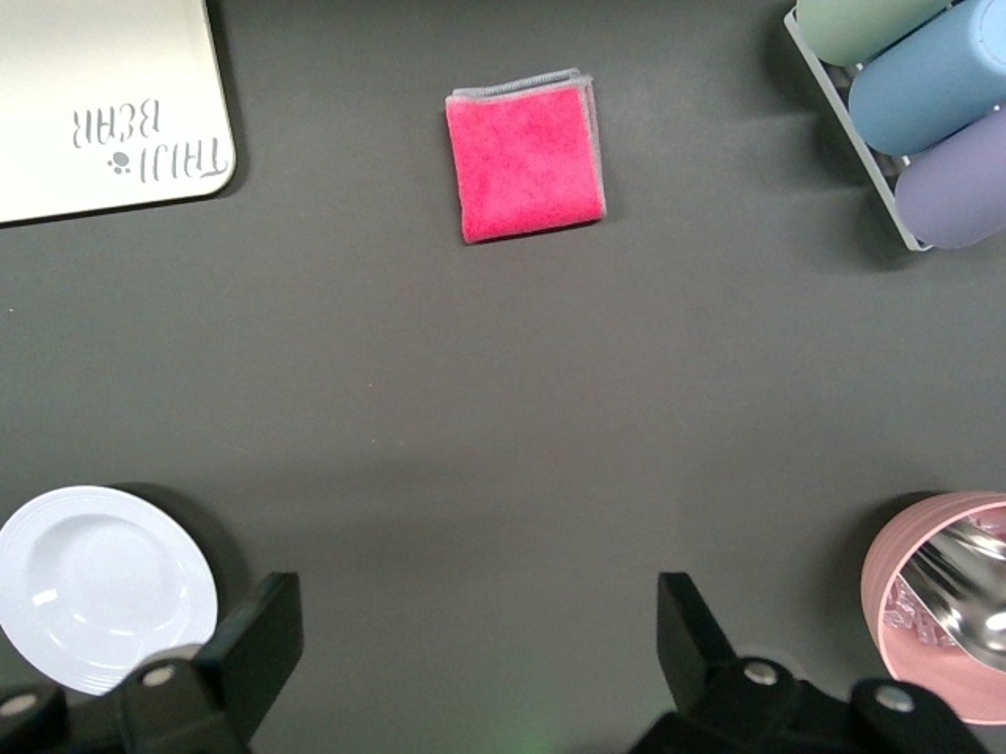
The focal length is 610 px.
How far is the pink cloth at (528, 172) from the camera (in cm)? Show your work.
Real size ≈ 12.1 cm
Edge pixels: (516, 82), (536, 230)
Apparent size = sqrt((536 - 516)^2 + (230 - 82)^2) = 149 px
Distance from the camera = focal length * real size / apparent size = 610 * 12.1 / 149 = 49.5 cm
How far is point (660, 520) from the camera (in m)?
0.568
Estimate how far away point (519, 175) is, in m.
0.501
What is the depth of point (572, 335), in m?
0.541
